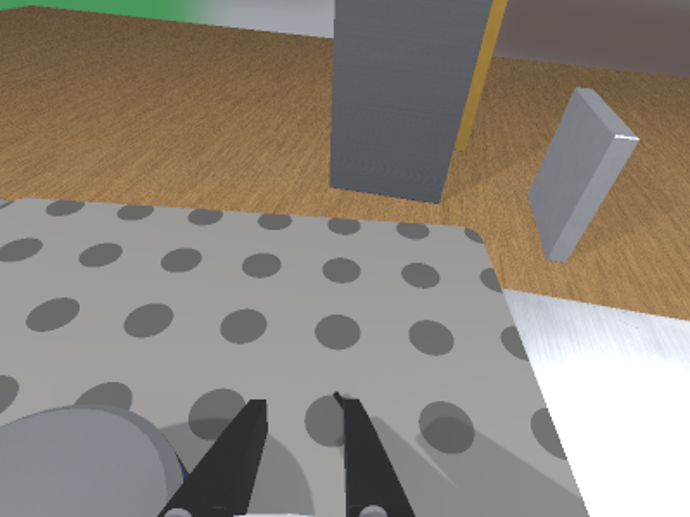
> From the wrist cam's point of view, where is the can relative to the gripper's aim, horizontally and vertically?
Left by 7.4 centimeters; down by 0.9 centimeters
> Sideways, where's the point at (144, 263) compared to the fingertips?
Left by 10.7 centimeters
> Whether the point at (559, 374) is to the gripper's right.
Yes
